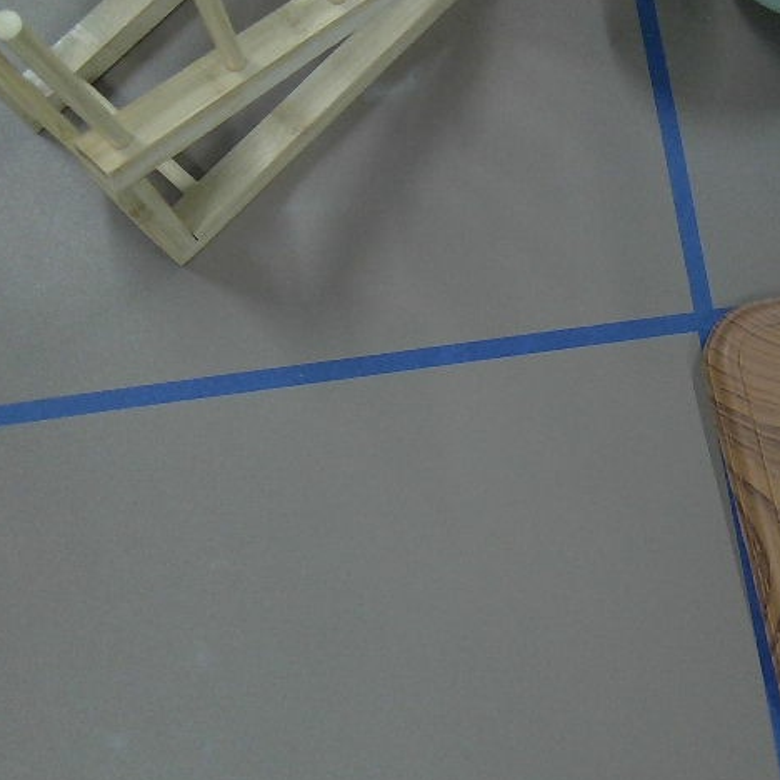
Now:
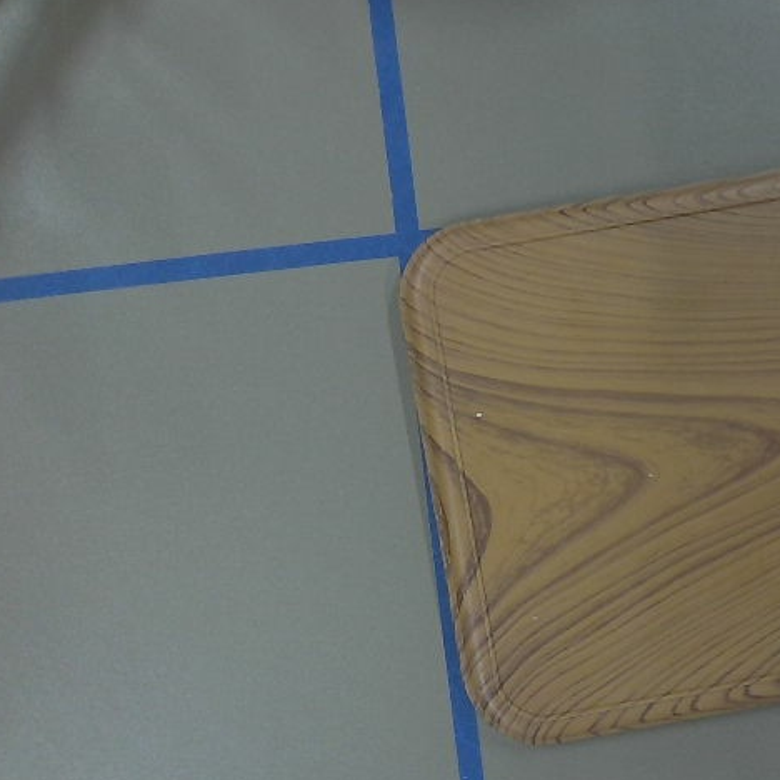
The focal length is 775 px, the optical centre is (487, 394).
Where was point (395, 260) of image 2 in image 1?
[696, 335]
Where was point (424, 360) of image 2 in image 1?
[736, 417]
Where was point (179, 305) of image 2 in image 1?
[517, 377]
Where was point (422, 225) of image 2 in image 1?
[716, 305]
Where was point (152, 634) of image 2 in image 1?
[507, 668]
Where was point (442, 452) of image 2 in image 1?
[759, 495]
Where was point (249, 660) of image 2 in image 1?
[595, 689]
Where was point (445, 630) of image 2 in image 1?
[765, 655]
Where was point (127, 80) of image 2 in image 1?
[464, 191]
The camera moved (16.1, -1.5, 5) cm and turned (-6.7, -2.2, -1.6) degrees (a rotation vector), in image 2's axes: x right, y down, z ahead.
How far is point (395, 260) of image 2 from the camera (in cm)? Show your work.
In image 1: (696, 335)
Lens distortion: small
With the camera's turn undone = (696, 335) rotated by (6.7, 2.2, 1.6) degrees = (735, 248)
Disparity in x = 735 - 395 = 340 px
Pixels from centre = 735 - 487 = 248 px
Depth = (focal length * move right - pixels from centre * move ahead) / disparity = (775 * 16.1 - 248 * 5) / 340 = (12477.5 - 1240) / 340 = 11237.5 / 340 = 33.1 cm
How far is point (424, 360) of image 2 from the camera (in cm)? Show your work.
In image 1: (736, 417)
Lens distortion: small
With the camera's turn undone = (736, 417) rotated by (6.7, 2.2, 1.6) degrees = (771, 333)
Disparity in x = 771 - 424 = 347 px
Pixels from centre = 771 - 487 = 284 px
Depth = (focal length * move right - pixels from centre * move ahead) / disparity = (775 * 16.1 - 284 * 5) / 347 = (12477.5 - 1420) / 347 = 11057.5 / 347 = 31.9 cm
